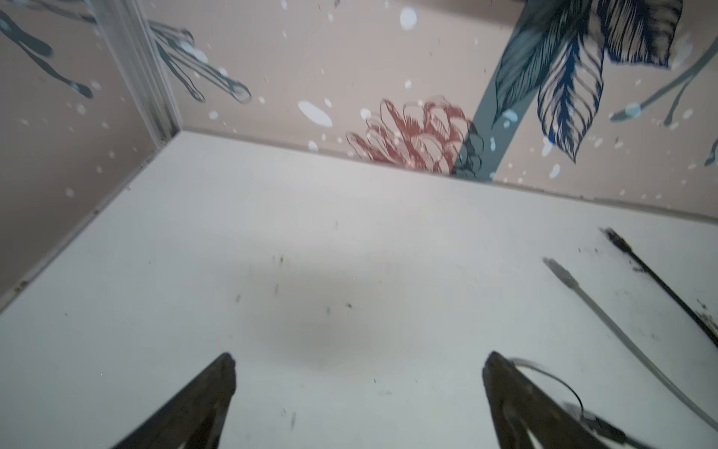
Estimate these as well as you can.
<question>Tell which is farther away: pixel (474, 117) or pixel (108, 380).</question>
<answer>Pixel (474, 117)</answer>
<question>Are the camera and pixel (545, 42) separated by more than 200 mm?</question>
<answer>Yes</answer>
<question>Pick the farther one: pixel (544, 358) or pixel (568, 121).</question>
<answer>Pixel (568, 121)</answer>
<question>Distance of pixel (417, 289) from the lens?</question>
<answer>About 315 mm</answer>
<question>How far does pixel (417, 289) sit from pixel (474, 117)?</question>
<answer>About 310 mm</answer>
<question>distance from camera to pixel (72, 411)?</question>
<answer>About 200 mm</answer>
